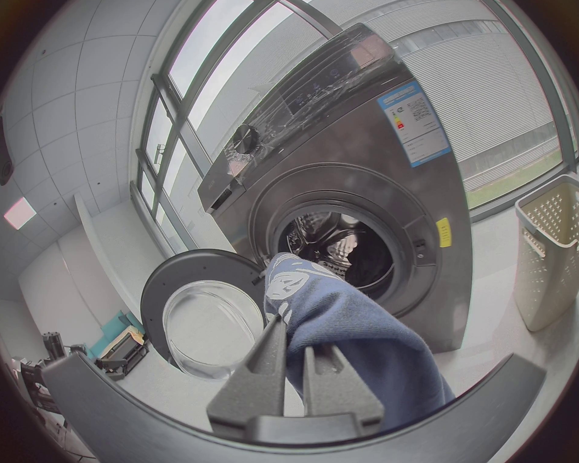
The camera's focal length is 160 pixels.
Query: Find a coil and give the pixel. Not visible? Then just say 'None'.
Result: None
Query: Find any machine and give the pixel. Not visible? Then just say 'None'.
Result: 363,168
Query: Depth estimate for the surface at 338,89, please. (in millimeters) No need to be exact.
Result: approx. 169 millimetres
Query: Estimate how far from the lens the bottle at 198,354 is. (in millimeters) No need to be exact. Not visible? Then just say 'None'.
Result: None
